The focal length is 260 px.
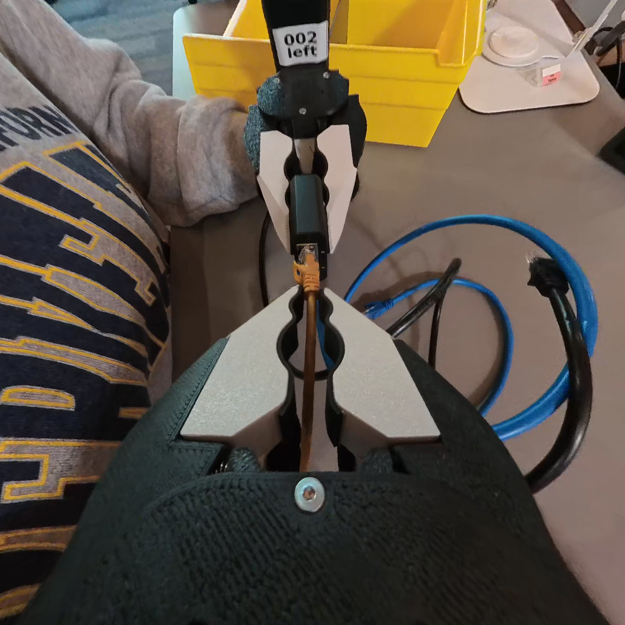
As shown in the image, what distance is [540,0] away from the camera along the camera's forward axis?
38.7cm

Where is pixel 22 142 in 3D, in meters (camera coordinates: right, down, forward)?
(-0.167, -0.098, 0.151)

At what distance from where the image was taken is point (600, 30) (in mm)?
356

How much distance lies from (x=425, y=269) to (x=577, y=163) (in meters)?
0.229

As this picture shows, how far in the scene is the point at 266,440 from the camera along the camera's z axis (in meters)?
0.070

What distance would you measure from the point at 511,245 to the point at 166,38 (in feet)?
7.678

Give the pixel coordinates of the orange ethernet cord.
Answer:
(309, 338)

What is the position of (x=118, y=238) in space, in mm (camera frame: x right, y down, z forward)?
(-136, -52, 184)

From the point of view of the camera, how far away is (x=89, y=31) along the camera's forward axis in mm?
1655

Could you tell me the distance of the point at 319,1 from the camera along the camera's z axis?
16.5 centimetres

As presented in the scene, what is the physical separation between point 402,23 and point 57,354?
1.783ft

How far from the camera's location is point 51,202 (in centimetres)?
15.3

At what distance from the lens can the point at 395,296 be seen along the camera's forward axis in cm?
26.9

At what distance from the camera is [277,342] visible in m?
0.094

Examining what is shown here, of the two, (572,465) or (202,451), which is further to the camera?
(572,465)

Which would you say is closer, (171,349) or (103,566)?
(103,566)

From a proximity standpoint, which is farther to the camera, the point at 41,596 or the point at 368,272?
the point at 368,272

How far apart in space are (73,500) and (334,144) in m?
0.264
